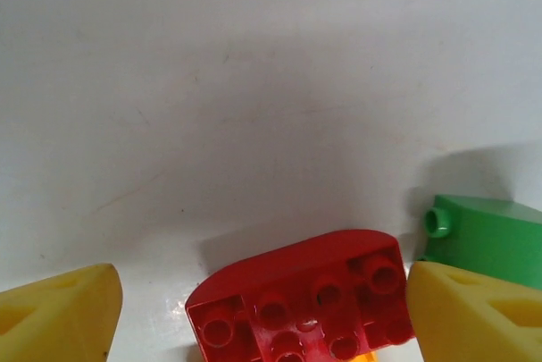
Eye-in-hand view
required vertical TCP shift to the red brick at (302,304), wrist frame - 0.9 centimetres down
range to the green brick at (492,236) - 9.4 centimetres
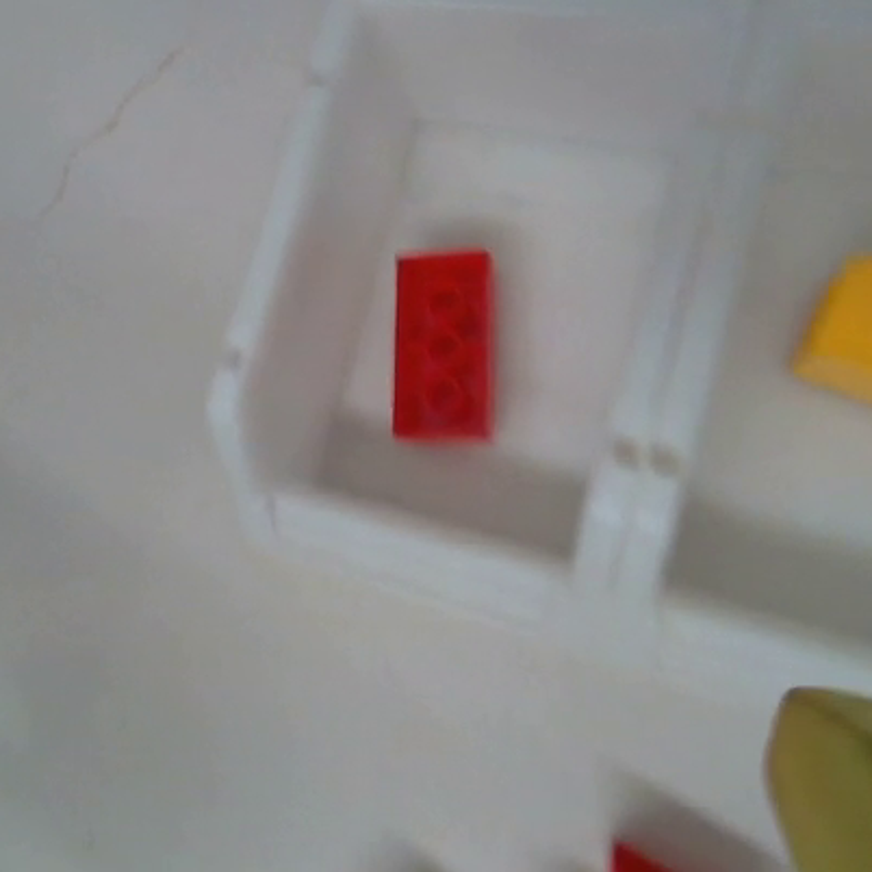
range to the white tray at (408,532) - 25.9 centimetres
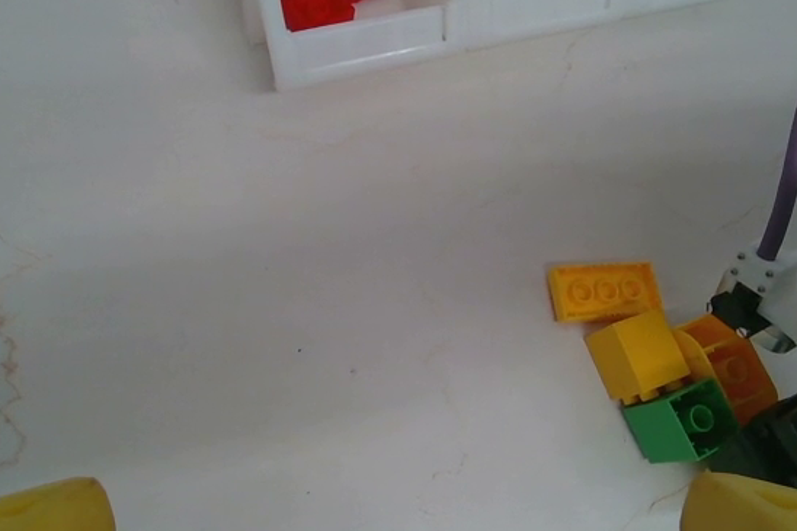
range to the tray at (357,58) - 32.2 centimetres
